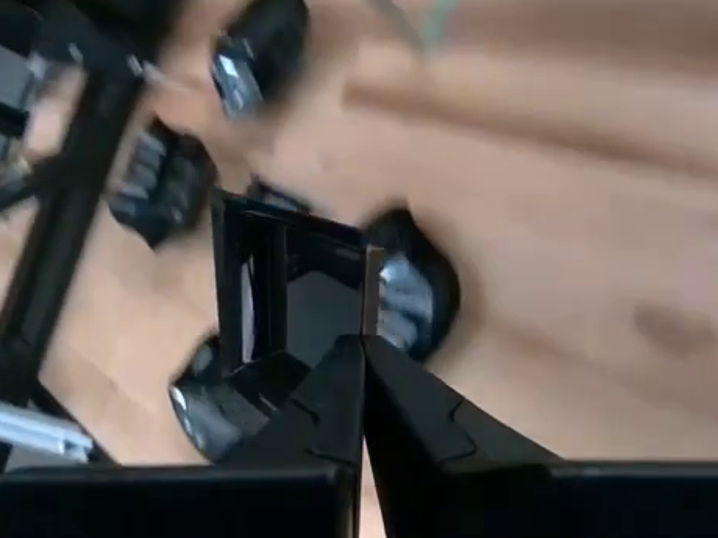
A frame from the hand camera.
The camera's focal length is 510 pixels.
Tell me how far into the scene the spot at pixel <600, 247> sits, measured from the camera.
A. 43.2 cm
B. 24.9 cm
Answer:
B. 24.9 cm
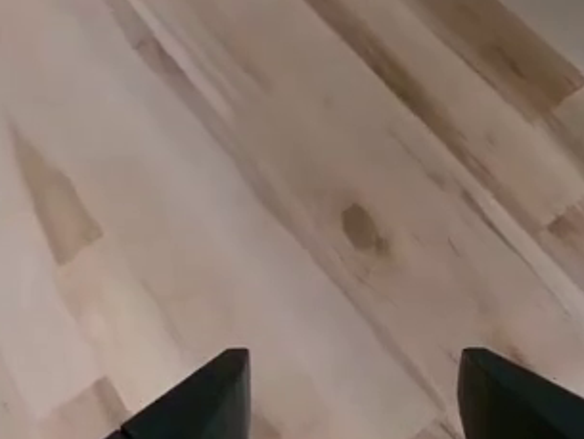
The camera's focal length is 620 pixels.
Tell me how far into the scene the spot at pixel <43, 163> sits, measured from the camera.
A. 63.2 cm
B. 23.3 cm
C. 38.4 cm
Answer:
C. 38.4 cm
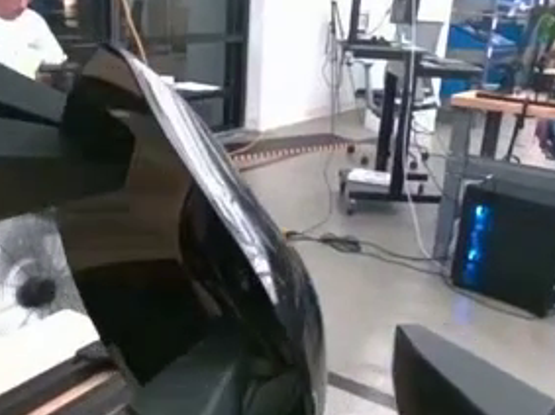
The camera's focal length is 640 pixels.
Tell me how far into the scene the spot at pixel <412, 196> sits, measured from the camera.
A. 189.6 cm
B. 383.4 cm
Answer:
B. 383.4 cm
